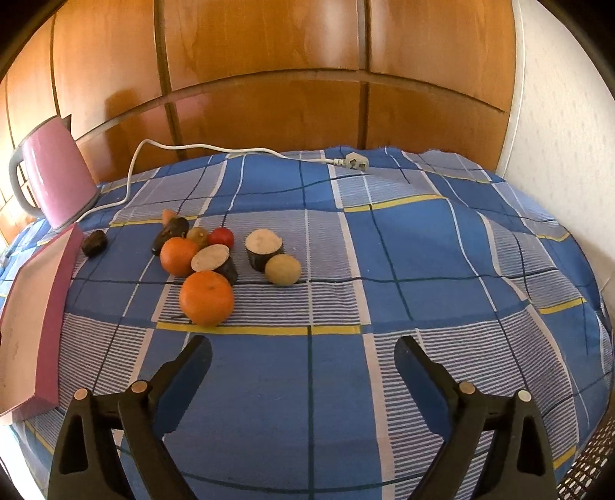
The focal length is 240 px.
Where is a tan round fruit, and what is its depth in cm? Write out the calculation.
Position in the image: (283, 269)
Edge pixels: (264, 270), (301, 270)
Size in the image = 301 - 264 = 37 px
Physical size ≈ 2.9 cm
Distance = focal length · physical size / size in the image = 240 · 2.9 / 37 = 18.8 cm
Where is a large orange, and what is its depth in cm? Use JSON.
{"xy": [206, 294], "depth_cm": 15.0}
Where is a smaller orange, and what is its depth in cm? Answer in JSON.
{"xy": [178, 252], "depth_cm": 18.4}
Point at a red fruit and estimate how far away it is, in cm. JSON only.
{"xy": [221, 235], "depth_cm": 21.4}
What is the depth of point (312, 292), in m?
0.19
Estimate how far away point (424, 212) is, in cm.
23.5
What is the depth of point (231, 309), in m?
0.16
